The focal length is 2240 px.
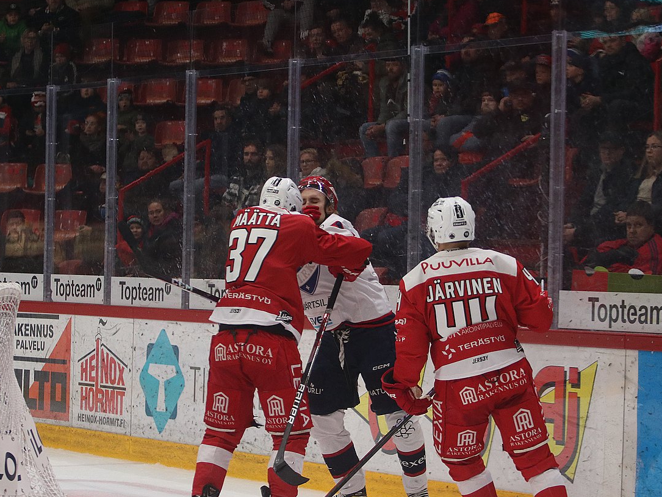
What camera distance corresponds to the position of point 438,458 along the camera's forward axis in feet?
39.4

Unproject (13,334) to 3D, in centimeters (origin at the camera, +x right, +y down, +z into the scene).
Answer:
(-148, 40, 1040)

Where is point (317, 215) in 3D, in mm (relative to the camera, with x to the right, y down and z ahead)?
(-66, -160, 10986)

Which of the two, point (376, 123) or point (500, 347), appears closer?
point (500, 347)

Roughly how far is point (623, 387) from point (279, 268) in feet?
6.08

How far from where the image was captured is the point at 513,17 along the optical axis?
11.7m

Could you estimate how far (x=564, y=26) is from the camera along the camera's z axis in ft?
37.3

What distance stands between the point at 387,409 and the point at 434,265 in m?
1.64

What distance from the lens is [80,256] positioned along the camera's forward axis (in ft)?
54.0

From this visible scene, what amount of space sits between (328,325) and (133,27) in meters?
5.05

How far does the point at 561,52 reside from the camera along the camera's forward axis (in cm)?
1140

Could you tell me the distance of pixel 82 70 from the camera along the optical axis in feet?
53.5

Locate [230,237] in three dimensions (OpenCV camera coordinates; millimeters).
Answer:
(-454, -48, 10149)

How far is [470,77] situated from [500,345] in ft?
10.4

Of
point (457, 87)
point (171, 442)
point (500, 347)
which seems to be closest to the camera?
point (500, 347)

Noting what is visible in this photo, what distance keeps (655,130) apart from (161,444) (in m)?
5.33

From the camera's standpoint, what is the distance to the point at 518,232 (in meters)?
11.6

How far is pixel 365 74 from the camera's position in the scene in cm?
1310

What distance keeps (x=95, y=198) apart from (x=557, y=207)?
18.3 feet

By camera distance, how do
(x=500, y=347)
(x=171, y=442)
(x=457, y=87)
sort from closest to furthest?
(x=500, y=347)
(x=457, y=87)
(x=171, y=442)

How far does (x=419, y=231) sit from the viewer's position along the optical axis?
1264 cm

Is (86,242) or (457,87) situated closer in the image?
(457,87)

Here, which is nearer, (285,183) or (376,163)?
(285,183)
